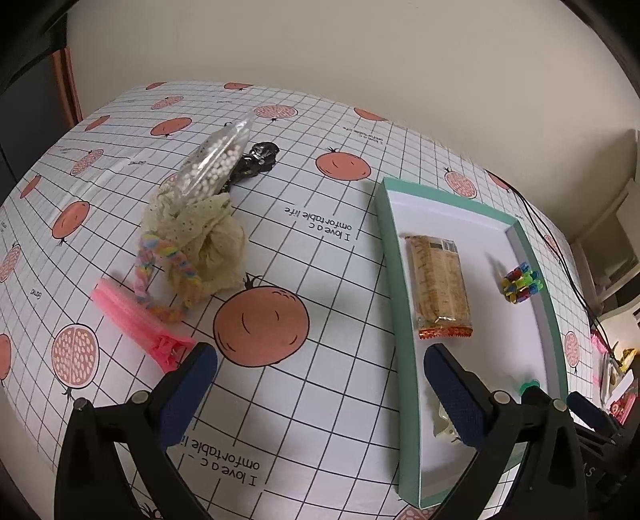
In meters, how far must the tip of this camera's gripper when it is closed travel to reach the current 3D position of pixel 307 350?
0.04

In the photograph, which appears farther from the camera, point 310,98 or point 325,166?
point 310,98

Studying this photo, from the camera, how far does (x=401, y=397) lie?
15.5 cm

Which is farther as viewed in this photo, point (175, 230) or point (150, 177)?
point (150, 177)

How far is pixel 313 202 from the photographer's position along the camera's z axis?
9.46 inches

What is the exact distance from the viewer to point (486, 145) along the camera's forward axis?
36.3 cm

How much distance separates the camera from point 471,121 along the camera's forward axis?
34.3cm

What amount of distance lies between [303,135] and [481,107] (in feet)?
1.17

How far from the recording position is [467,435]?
61 mm

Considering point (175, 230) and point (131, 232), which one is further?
point (131, 232)

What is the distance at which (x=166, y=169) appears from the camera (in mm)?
237

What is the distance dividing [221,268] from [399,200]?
198 mm

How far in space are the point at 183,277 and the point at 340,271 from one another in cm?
12.4

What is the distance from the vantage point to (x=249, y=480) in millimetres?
115

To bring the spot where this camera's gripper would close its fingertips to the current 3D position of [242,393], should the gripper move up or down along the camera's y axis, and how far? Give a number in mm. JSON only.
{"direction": "down", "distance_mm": 45}

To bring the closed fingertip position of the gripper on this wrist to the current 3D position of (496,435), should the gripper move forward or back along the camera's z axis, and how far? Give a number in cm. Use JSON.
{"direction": "back", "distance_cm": 8.5}

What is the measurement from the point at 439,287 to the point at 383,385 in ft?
0.29

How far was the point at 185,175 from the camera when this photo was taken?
0.504 feet

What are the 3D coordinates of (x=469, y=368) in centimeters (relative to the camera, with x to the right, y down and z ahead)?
(13.3, 8.2, 17.6)

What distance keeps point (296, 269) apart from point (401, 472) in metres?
0.18

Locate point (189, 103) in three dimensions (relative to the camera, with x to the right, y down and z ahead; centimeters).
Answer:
(-24.8, -32.8, 33.6)

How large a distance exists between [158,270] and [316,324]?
0.14m

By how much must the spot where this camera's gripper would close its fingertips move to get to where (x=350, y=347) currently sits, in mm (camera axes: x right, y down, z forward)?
(23, 18, 45)

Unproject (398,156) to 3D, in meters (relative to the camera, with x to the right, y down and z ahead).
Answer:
(0.118, -0.177, 0.322)

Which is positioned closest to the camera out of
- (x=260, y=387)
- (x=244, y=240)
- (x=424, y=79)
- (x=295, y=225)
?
(x=260, y=387)

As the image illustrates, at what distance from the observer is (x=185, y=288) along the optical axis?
0.507 feet

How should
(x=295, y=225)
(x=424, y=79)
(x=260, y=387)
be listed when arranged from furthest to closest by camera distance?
(x=424, y=79) → (x=295, y=225) → (x=260, y=387)
